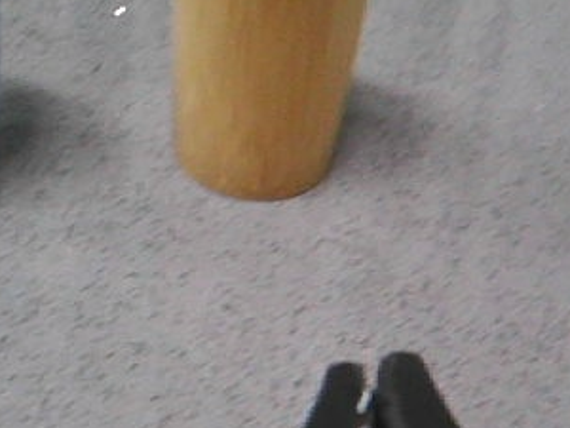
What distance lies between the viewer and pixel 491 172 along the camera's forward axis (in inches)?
18.48

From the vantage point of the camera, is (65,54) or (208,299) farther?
(65,54)

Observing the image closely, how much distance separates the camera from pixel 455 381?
0.374 meters

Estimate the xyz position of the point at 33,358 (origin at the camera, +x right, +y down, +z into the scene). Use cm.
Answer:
(-9.3, 5.3, 36.2)

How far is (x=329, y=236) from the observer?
16.68 inches

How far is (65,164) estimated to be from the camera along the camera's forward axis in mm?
438

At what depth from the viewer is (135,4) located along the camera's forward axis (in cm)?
53.8

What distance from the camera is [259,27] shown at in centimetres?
36.3

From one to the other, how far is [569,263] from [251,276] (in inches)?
5.87

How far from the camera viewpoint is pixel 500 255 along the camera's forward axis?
16.84 inches

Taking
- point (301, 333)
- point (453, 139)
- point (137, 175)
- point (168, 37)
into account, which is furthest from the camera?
point (168, 37)

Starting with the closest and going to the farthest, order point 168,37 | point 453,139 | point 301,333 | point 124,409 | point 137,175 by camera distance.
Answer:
1. point 124,409
2. point 301,333
3. point 137,175
4. point 453,139
5. point 168,37

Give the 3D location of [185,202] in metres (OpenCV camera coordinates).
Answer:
(-0.045, -0.005, 0.428)

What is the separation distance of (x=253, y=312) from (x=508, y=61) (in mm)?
250

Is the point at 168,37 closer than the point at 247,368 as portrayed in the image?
No

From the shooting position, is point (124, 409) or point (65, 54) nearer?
point (124, 409)

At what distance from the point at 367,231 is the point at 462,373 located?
8.4cm

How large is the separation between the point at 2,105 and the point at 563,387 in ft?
0.949

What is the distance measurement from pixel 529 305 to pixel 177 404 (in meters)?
0.159

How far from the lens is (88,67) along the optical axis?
19.32 inches

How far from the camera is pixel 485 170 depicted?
18.51 inches

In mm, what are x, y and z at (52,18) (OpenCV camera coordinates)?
(-125, -106, 519)

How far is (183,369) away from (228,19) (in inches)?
5.33
